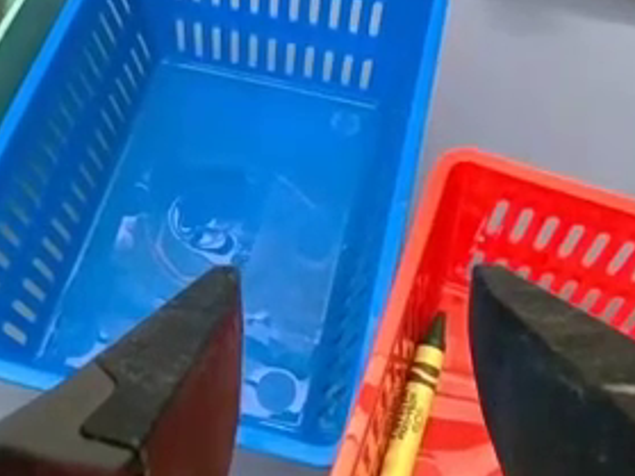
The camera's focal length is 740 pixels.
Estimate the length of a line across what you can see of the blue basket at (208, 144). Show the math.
True span ≈ 11.2 cm
Opposite edges: (6, 119), (403, 229)
Span in pixels = √((403 - 6)² + (229 - 119)²) = 412 px
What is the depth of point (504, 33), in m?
0.296
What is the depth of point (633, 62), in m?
0.289
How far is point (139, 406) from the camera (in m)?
0.065
